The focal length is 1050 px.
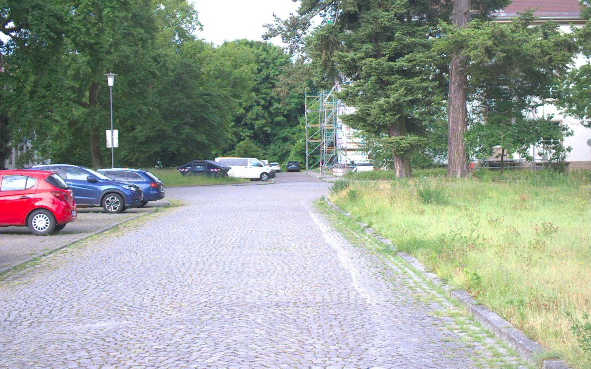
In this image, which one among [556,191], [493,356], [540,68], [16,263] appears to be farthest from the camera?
[540,68]

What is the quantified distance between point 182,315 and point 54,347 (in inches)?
71.4

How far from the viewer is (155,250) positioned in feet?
62.6

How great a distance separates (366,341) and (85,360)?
239cm

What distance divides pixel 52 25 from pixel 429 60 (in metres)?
19.2

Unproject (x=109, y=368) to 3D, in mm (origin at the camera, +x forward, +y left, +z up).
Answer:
(8080, 1409, -1428)

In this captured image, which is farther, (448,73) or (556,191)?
(448,73)

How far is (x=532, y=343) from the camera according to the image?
8.53 meters

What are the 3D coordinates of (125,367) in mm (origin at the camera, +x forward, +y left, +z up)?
(8015, 1280, -1414)

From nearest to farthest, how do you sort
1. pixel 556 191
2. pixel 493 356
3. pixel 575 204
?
pixel 493 356 < pixel 575 204 < pixel 556 191

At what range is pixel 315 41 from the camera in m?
46.1

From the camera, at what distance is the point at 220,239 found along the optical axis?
2112cm

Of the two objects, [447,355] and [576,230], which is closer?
[447,355]

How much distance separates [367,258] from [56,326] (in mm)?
7450

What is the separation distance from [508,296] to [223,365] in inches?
156

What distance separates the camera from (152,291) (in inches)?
497

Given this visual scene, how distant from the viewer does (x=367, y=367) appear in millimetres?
8017

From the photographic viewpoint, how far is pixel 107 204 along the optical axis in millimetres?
34052

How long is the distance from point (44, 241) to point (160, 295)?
11.0 m

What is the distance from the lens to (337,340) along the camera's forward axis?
921cm

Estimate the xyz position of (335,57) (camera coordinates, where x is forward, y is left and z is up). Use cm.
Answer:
(4644, -185, 538)

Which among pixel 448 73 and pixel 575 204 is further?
pixel 448 73

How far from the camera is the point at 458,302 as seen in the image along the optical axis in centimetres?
1164
